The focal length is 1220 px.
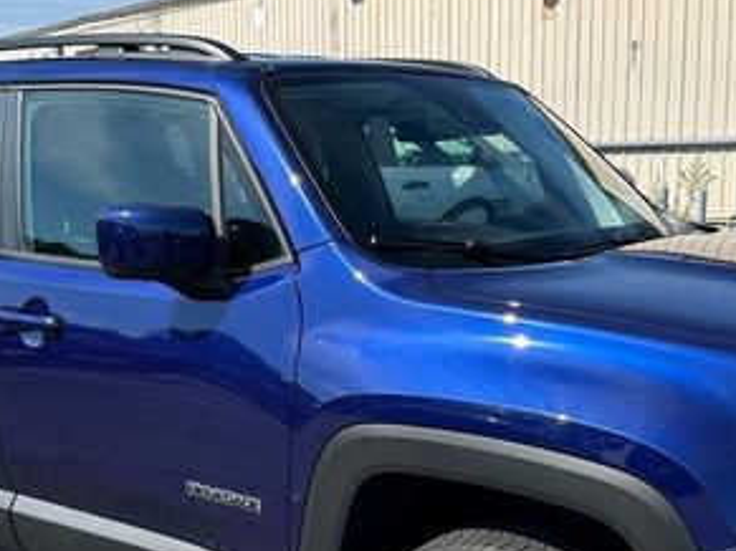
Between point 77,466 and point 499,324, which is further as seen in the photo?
point 77,466

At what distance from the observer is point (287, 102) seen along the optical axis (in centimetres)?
325

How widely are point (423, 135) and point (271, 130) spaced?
56 cm

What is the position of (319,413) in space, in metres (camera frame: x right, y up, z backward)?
(-0.11, -0.31, -2.77)

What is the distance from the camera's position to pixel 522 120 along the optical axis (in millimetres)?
3932

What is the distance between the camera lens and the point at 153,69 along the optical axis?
11.3 ft

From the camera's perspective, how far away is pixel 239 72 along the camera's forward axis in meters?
3.29

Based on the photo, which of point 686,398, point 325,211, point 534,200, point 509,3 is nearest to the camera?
point 686,398

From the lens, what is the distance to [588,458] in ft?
7.79

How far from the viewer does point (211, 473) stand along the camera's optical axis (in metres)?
3.03

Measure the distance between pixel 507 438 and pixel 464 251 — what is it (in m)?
0.68

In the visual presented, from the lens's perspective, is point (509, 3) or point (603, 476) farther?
point (509, 3)

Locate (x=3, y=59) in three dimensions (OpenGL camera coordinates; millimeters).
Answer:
(-1200, 711, -4151)

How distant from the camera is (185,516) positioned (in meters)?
3.13

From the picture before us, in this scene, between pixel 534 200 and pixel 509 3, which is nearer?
pixel 534 200

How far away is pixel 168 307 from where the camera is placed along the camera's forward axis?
3.11 meters

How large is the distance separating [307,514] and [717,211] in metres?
14.1

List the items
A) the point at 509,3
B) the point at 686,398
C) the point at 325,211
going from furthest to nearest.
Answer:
1. the point at 509,3
2. the point at 325,211
3. the point at 686,398

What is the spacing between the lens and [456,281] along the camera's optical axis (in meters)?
2.81

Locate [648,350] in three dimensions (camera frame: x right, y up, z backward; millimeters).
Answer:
(556, -148, -2397)

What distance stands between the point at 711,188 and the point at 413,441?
561 inches

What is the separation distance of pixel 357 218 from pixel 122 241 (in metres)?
0.56

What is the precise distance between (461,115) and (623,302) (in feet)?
4.06
